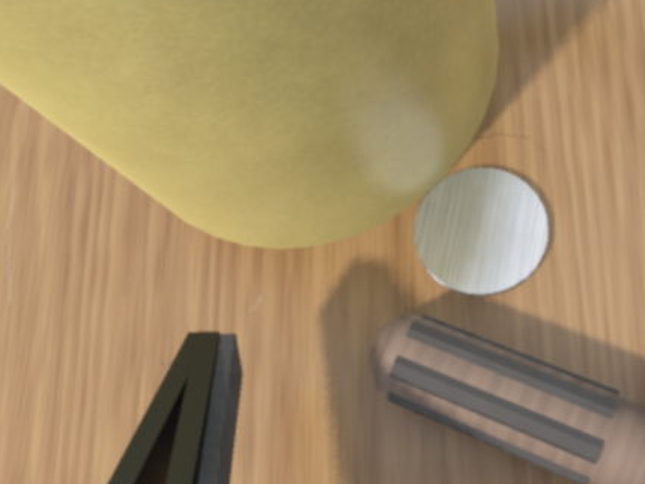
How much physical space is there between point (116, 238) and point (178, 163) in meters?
0.05

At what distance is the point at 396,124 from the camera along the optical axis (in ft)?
0.39

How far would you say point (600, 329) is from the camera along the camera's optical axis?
13.5cm

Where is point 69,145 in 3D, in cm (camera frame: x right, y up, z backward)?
(-5.2, 2.0, -17.1)

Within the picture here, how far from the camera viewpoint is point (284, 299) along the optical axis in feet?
0.49

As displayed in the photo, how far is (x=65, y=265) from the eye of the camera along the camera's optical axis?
0.16 meters

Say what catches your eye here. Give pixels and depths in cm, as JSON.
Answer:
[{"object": "coin", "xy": [481, 232], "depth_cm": 14.2}, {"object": "screwdriver", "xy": [526, 408], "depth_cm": 12.1}]

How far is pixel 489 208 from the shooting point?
0.470 feet

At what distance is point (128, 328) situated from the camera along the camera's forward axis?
0.513 ft

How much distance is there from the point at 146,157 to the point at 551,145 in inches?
2.85

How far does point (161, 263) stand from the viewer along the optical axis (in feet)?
0.52

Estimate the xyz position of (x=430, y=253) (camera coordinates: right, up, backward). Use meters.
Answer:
(0.019, -0.002, -0.144)

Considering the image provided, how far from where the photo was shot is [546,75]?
0.15 meters
